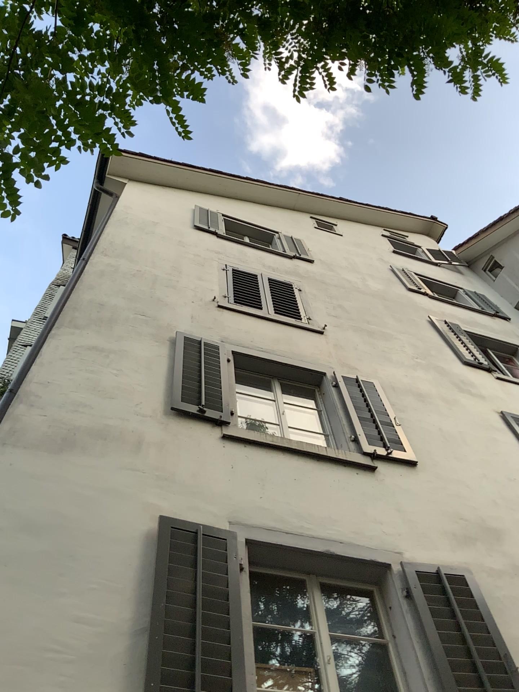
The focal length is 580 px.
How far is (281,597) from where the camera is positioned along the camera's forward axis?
4.08 m

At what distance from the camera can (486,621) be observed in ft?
12.9

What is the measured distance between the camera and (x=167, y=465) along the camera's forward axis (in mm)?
4266

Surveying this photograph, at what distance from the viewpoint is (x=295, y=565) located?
4008 millimetres

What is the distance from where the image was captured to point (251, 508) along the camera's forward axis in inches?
164

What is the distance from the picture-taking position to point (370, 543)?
4215mm

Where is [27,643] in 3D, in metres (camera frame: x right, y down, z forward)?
(-1.16, 1.49, 2.88)

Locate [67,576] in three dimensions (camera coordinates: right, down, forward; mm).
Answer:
(-1084, 1299, 3250)

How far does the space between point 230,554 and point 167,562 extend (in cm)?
41

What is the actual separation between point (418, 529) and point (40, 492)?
282 centimetres

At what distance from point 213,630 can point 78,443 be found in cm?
168

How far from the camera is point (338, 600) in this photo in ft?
13.7

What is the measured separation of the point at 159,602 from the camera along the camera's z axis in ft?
10.7

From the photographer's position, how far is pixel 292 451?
193 inches

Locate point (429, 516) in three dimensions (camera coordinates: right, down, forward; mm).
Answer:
(1381, 1401, 4719)
